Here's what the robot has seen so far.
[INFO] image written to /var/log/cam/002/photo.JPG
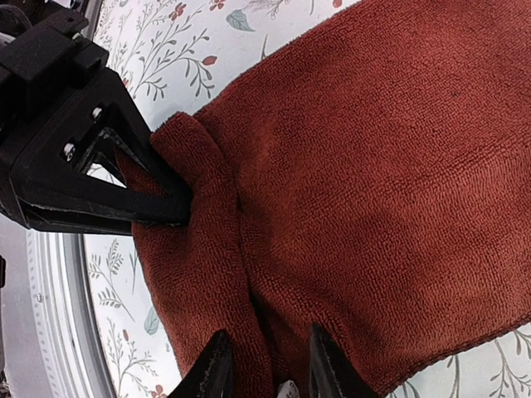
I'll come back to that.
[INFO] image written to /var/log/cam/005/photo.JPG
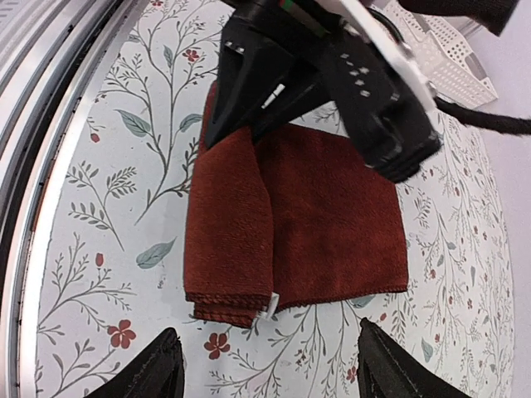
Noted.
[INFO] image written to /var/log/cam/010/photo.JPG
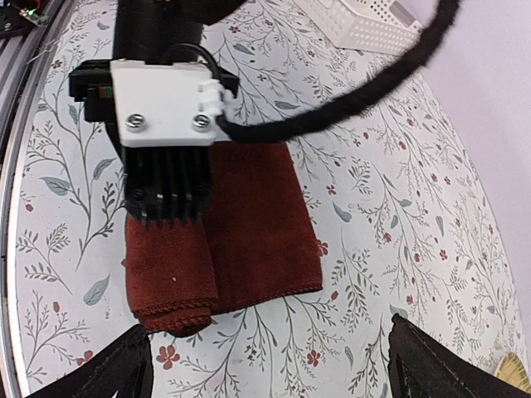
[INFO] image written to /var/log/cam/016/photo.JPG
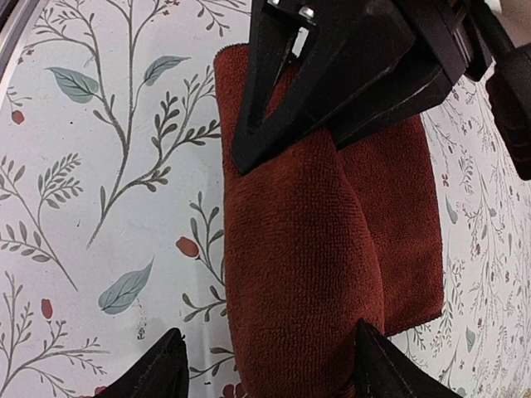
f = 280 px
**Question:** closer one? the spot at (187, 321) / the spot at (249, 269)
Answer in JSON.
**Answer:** {"result": "spot at (249, 269)"}

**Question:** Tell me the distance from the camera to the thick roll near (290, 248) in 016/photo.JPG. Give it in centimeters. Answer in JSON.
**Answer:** {"result_cm": 8.2}

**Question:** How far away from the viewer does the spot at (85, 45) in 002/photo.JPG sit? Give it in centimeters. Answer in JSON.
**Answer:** {"result_cm": 8.6}

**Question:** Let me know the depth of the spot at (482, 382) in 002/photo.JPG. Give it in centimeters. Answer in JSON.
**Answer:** {"result_cm": 7.3}

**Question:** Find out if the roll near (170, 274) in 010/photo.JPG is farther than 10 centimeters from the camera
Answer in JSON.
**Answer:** {"result": true}

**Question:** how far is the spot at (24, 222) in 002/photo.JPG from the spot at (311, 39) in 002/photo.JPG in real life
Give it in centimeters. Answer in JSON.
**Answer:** {"result_cm": 16.3}

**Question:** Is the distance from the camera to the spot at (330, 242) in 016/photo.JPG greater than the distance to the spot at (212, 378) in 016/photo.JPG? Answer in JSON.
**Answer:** {"result": false}

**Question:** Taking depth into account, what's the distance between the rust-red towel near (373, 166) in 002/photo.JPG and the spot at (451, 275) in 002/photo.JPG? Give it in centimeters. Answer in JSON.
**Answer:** {"result_cm": 4.8}

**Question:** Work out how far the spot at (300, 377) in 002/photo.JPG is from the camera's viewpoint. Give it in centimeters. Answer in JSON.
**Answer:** {"result_cm": 9.9}

